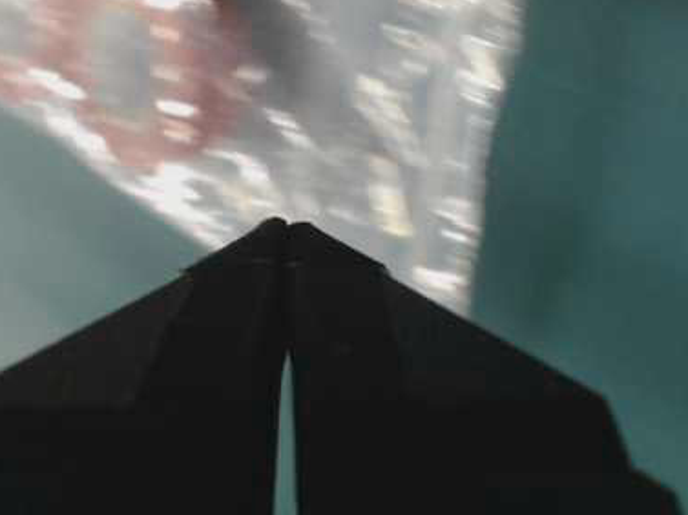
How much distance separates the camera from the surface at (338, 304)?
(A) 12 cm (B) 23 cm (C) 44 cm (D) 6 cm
A
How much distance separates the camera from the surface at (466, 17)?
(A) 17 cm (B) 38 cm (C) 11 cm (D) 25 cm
D
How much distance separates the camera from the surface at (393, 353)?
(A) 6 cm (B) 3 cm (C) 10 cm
C
